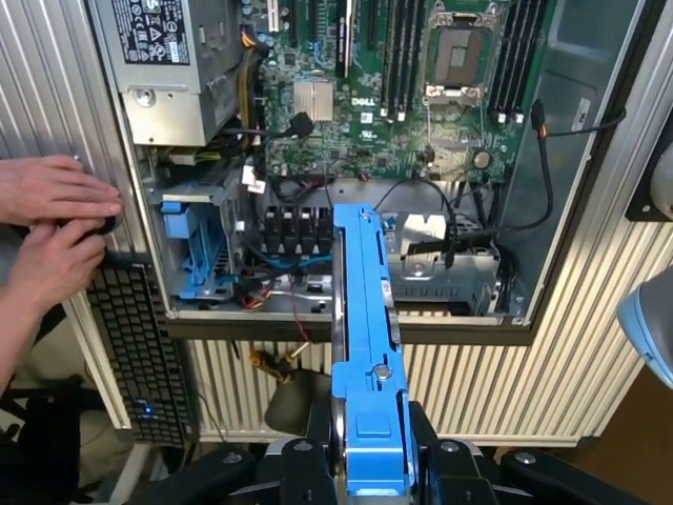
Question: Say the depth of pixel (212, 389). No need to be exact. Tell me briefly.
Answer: Pixel (212, 389) sits 79cm from the camera.

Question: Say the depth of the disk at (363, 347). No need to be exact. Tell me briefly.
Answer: The disk at (363, 347) sits 14cm from the camera.

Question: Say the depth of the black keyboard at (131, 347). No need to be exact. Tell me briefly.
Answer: The black keyboard at (131, 347) sits 68cm from the camera.

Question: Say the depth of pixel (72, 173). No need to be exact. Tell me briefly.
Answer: Pixel (72, 173) sits 51cm from the camera.

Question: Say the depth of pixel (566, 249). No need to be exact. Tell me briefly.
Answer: Pixel (566, 249) sits 40cm from the camera.

